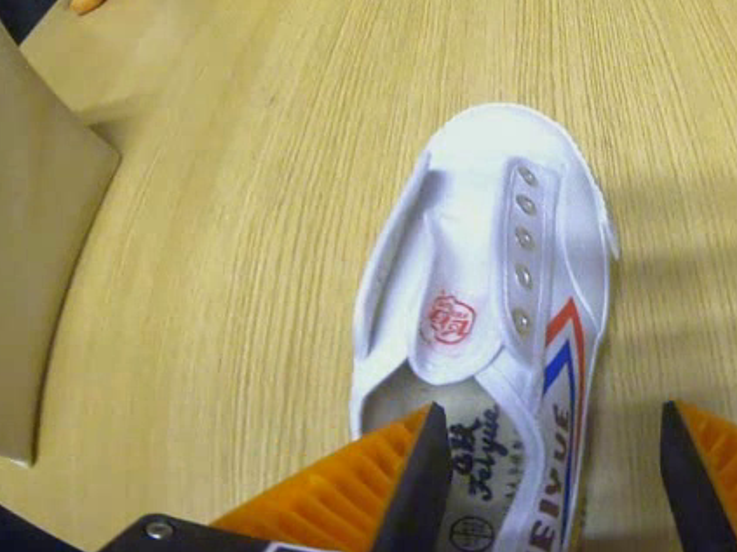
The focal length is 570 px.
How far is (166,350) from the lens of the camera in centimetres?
30.7

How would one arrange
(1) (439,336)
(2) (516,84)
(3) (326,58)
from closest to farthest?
(1) (439,336), (2) (516,84), (3) (326,58)

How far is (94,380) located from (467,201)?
26.1cm

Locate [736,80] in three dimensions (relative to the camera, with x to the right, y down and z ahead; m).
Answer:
(0.197, -0.121, 0.248)

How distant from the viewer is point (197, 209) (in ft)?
1.129

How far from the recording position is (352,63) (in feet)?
1.163

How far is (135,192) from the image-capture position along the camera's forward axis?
14.76 inches

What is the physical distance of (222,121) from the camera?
37.4 centimetres

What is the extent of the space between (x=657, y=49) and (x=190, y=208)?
0.305 meters

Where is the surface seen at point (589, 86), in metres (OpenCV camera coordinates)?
(0.118, -0.119, 0.280)

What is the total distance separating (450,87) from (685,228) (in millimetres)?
167

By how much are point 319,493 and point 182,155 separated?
314 millimetres

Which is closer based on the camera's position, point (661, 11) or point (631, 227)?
point (631, 227)

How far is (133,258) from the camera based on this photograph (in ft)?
1.138

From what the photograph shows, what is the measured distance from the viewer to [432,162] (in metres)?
0.232

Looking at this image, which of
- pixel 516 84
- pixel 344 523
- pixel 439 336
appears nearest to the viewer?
pixel 344 523

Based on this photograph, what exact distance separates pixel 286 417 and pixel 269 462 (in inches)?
1.07

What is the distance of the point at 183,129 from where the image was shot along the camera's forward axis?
386mm

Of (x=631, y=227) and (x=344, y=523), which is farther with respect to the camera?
(x=631, y=227)

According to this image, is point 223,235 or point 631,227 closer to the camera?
point 631,227

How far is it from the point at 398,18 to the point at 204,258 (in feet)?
0.739

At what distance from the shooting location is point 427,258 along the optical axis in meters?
0.194

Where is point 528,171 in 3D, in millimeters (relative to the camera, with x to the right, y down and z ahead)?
(60, -45, 206)
